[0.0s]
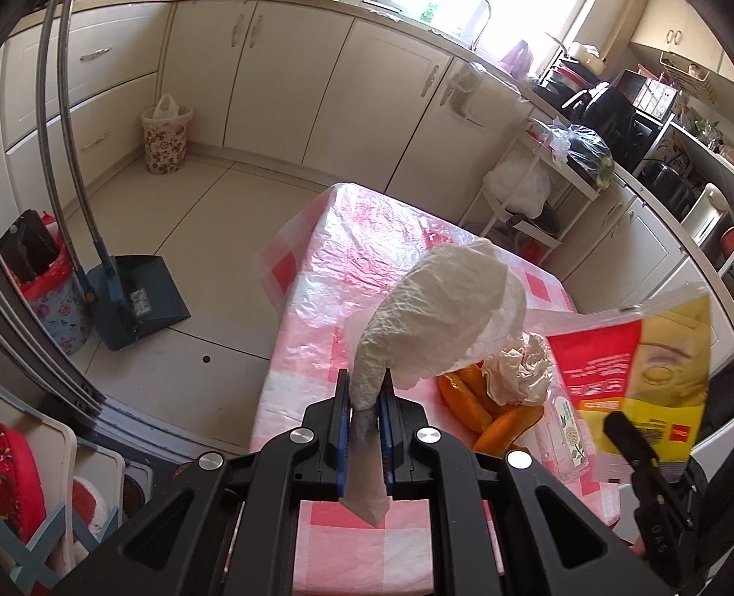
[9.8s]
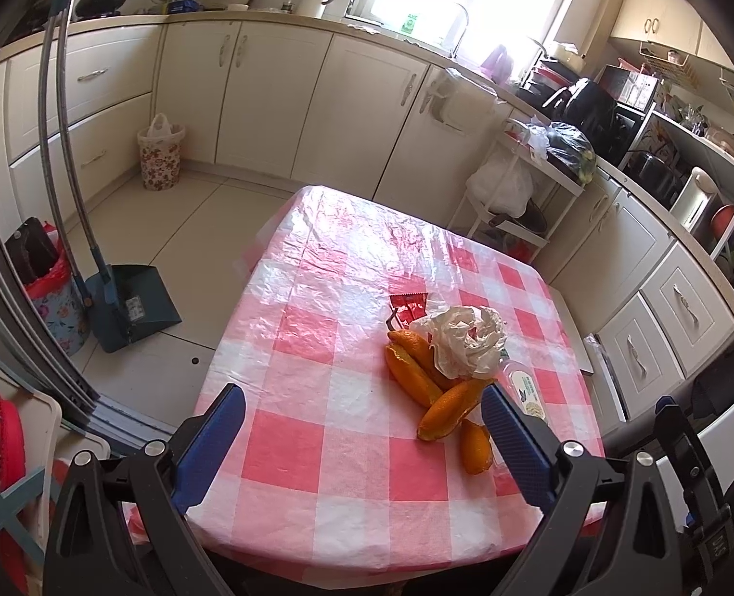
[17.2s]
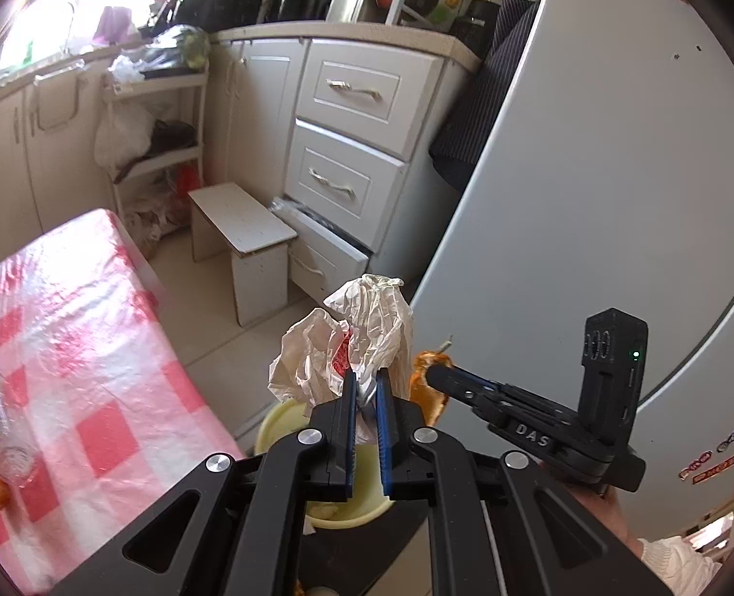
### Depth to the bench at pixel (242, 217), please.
724 millimetres

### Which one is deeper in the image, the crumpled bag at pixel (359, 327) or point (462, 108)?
point (462, 108)

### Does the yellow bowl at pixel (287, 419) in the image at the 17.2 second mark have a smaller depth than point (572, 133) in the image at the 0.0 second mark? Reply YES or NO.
YES

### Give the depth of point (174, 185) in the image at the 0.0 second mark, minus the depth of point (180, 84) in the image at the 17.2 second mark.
313 millimetres

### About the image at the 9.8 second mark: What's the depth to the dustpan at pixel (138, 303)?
640 millimetres

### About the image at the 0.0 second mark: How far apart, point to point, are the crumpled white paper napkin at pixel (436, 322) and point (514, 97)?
1050 millimetres

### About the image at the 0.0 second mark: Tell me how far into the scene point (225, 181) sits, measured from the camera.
1040 millimetres

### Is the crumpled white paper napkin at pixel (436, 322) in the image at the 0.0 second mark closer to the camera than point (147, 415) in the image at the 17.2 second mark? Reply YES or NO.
YES

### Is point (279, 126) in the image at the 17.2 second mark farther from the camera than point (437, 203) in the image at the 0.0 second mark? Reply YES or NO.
NO

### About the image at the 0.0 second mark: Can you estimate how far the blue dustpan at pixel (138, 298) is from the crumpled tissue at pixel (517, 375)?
822 millimetres

